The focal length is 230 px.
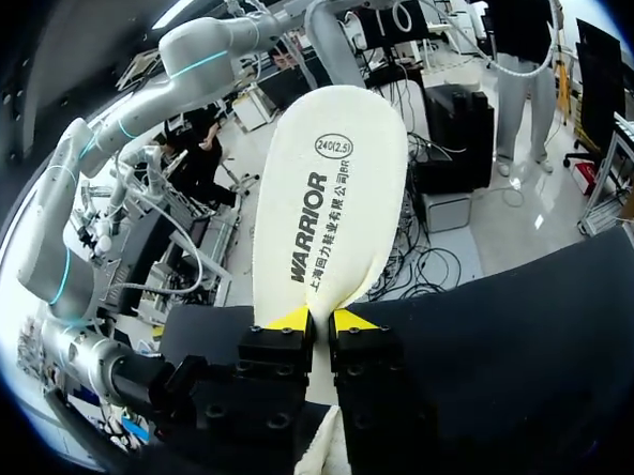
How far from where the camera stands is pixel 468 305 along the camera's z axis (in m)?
0.259

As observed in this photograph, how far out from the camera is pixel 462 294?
0.893ft

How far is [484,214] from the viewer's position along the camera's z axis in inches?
39.54

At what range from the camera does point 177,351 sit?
0.436m

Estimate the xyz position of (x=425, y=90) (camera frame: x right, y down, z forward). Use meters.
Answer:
(0.659, -0.888, 1.044)

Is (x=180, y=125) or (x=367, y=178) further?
(x=180, y=125)

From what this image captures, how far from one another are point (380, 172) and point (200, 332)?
52.1 centimetres

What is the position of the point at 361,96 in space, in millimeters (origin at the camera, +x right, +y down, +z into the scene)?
(21, -66, 90)

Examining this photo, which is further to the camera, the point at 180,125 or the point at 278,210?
the point at 180,125

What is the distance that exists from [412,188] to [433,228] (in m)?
0.223

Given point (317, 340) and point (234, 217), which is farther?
point (234, 217)

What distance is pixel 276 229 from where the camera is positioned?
0.109 metres

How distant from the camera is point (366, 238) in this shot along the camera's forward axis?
0.100 m

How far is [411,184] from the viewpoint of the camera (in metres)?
1.043

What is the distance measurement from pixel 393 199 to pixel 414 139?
1.212 metres

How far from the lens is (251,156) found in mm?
2893

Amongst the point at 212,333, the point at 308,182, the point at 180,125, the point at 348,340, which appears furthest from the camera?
the point at 180,125

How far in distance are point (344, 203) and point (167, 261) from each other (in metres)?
2.134

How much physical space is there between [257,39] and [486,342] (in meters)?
0.801

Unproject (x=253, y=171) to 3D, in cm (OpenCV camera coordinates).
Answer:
(-77.0, -78.6, 256.9)

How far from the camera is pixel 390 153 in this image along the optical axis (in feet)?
0.303

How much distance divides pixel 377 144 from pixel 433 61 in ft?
14.880

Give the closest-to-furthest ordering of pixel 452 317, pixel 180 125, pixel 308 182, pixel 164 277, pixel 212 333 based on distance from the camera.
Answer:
pixel 308 182 → pixel 452 317 → pixel 212 333 → pixel 180 125 → pixel 164 277
